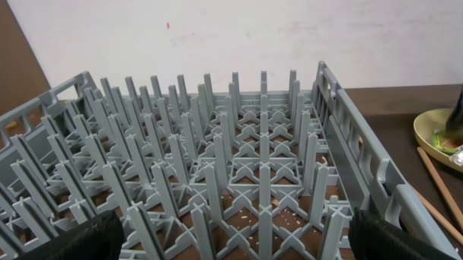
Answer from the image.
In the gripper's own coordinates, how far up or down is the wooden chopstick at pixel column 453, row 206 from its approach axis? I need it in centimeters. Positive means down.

12.0

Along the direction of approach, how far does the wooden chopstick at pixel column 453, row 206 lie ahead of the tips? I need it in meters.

0.145

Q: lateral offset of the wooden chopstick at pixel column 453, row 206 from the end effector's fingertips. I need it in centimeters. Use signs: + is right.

25.0

